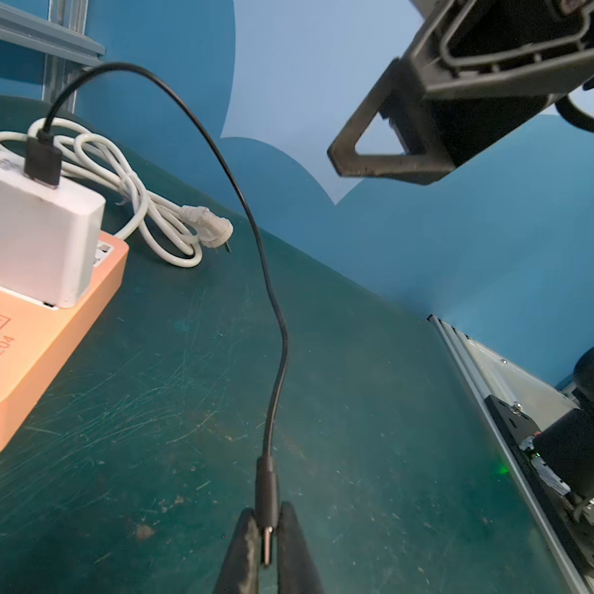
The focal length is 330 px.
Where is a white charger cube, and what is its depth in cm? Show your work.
Location: (33, 225)
Endpoints: (1, 286), (41, 183)
Span in the image = √((41 − 1)² + (286 − 183)²) = 110 px
Real span ≈ 4.9 cm
Distance = focal length × real span ÷ span in the image = 330 × 4.9 ÷ 110 = 14.7 cm
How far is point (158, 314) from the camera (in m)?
0.239
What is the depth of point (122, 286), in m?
0.244
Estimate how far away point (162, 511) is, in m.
0.146
